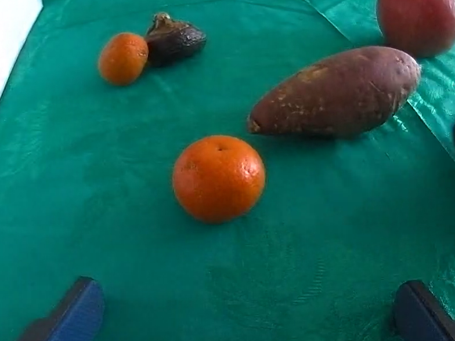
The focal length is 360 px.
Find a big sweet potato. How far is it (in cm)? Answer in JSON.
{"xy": [345, 95], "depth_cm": 14.9}
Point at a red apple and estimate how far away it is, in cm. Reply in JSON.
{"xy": [422, 16], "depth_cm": 19.9}
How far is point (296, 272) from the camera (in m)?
0.12
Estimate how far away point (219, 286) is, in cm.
11.7
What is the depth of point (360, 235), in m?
0.13
